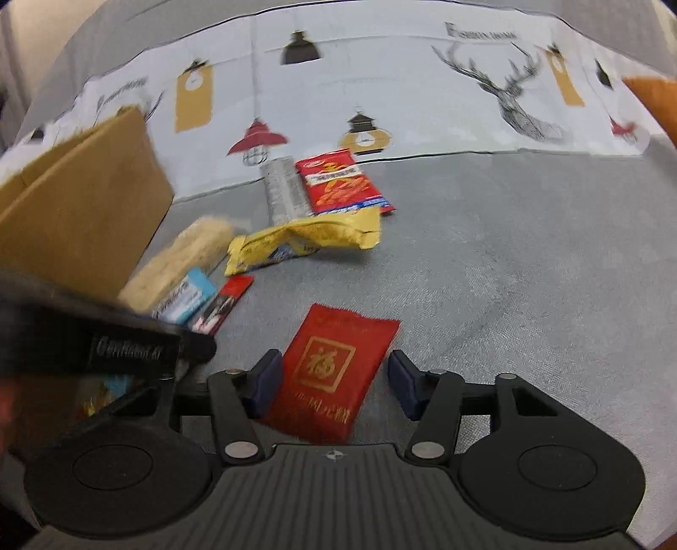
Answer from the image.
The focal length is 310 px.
depth from camera for the gold character at 334,372
[a] 152 mm
[b] 276 mm
[a] 152 mm
Give me the depth of the spot at 562,268.
[a] 299 mm
[b] 185 mm
[c] 483 mm
[d] 115 mm
[b] 185 mm
Compute the depth of the spot at 564,206 in camera coordinates.
[a] 134 mm
[b] 235 mm
[b] 235 mm
What's the depth of the spot at 245,295 in this frame?
[a] 326 mm
[b] 211 mm
[c] 88 mm
[d] 137 mm
[b] 211 mm
